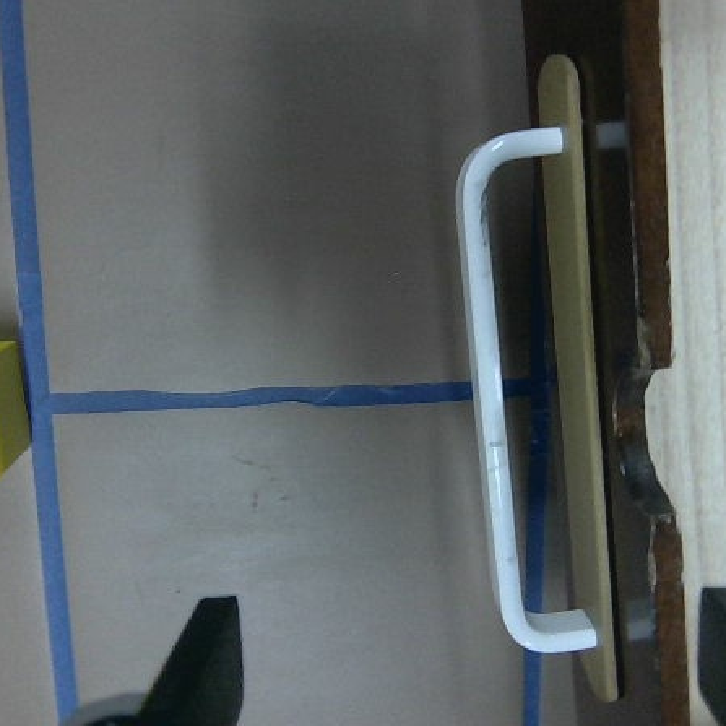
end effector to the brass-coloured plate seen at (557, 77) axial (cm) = 10
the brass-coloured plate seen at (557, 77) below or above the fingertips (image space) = above
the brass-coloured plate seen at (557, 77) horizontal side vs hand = right
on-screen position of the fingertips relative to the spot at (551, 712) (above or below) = above
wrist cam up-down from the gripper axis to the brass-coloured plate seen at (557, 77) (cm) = 13 up
